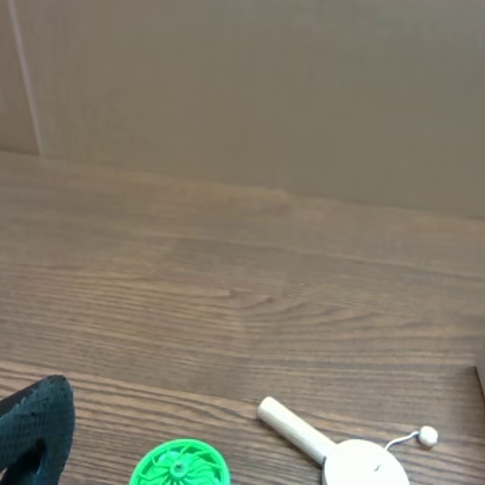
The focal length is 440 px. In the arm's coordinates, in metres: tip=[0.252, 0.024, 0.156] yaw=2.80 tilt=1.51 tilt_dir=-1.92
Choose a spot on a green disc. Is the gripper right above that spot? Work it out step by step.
Green disc: at (185, 462)
Going straight down, the gripper lands: below the image
Gap right in the image ≈ -0.039 m
Gap up in the image ≈ 0.079 m
Image right, in the arm's axes = (cos(yaw), sin(yaw)) = (cos(2.80), sin(2.80)) = (-0.942, 0.335)
Image up, in the arm's axes = (-sin(yaw), cos(yaw)) = (-0.335, -0.942)
Move = gap right · image right + gap up · image up = -0.039 · (-0.942, 0.335) + 0.079 · (-0.335, -0.942) = (0.010, -0.087) m
Goal = tip + move = (0.252, 0.024) + (0.010, -0.087) = (0.262, -0.063) m
Distance to move = √(0.010² + (-0.087)²) = 0.088 m
Lined up (within 0.02 m)? 0.088 ≥ 0.02, so no
